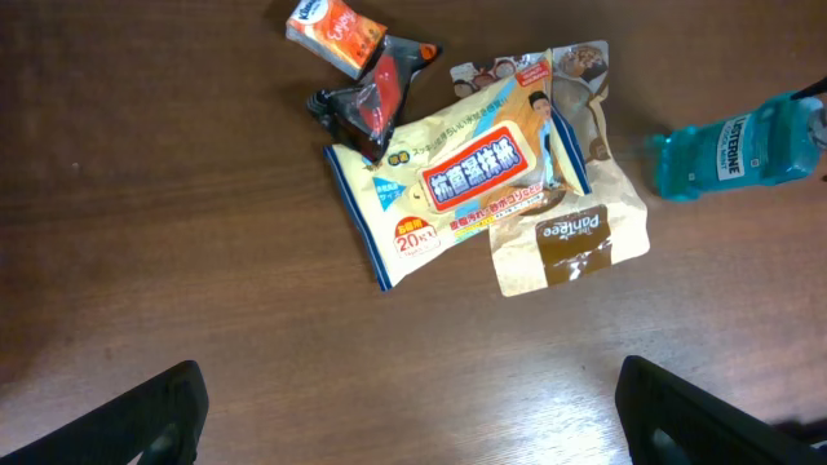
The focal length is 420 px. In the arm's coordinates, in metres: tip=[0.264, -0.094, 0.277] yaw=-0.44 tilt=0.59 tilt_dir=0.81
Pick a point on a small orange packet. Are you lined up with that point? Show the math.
Small orange packet: pixel (334, 32)
Spot straight below the gripper: (347, 301)
Offset right in the picture ≈ -0.019 m
Offset up in the picture ≈ 0.230 m
Picture right, in the arm's axes = (cos(yaw), sin(yaw)) = (cos(-0.44), sin(-0.44)) = (0.905, -0.426)
Picture up, in the arm's axes = (-sin(yaw), cos(yaw)) = (0.426, 0.905)
Move = offset right × picture right + offset up × picture up = -0.019 × (0.905, -0.426) + 0.230 × (0.426, 0.905) = (0.081, 0.216) m
Target = tip + move = (0.264, -0.094) + (0.081, 0.216) = (0.345, 0.122) m
Length of the move = √(0.081² + 0.216²) = 0.231 m
Lined up (within 0.02 m)? 0.231 ≥ 0.02, so no
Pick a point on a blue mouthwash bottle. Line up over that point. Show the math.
Blue mouthwash bottle: pixel (759, 147)
Spot straight below the gripper: (347, 301)
Offset right in the picture ≈ 0.336 m
Offset up in the picture ≈ 0.134 m
Picture right, in the arm's axes = (cos(yaw), sin(yaw)) = (cos(-0.44), sin(-0.44)) = (0.905, -0.426)
Picture up, in the arm's axes = (-sin(yaw), cos(yaw)) = (0.426, 0.905)
Move = offset right × picture right + offset up × picture up = 0.336 × (0.905, -0.426) + 0.134 × (0.426, 0.905) = (0.361, -0.022) m
Target = tip + move = (0.264, -0.094) + (0.361, -0.022) = (0.625, -0.116) m
Length of the move = √(0.361² + (-0.022)²) = 0.362 m
Lined up already (within 0.02 m)? 0.362 ≥ 0.02, so no
